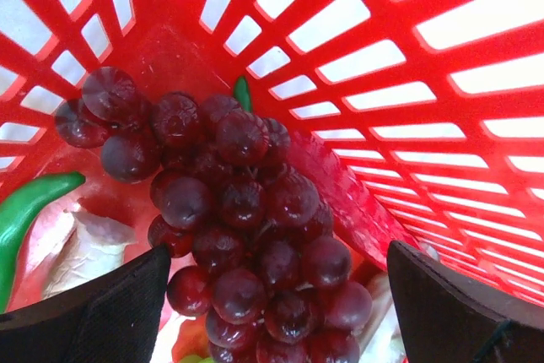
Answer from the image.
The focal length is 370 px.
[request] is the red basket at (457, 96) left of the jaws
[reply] no
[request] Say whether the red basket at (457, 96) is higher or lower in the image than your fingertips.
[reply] higher
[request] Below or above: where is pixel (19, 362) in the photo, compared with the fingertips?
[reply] below
